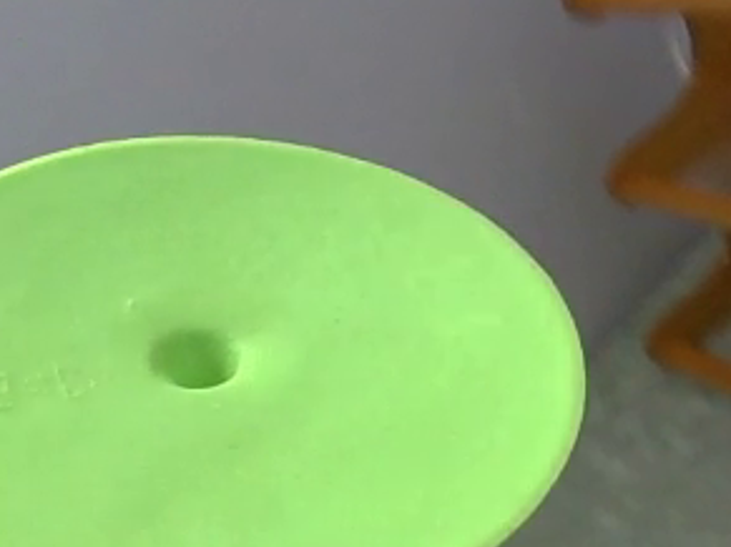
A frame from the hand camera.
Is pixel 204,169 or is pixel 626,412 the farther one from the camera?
Looks like pixel 626,412.
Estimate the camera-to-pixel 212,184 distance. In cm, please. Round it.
That's 13 cm.
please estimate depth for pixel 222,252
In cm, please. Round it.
12 cm.
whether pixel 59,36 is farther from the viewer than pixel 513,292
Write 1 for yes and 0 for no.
1
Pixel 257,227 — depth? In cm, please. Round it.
Close to 12 cm.
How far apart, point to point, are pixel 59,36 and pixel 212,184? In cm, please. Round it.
It's about 64 cm.
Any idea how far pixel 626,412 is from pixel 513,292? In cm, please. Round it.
Looks like 79 cm.
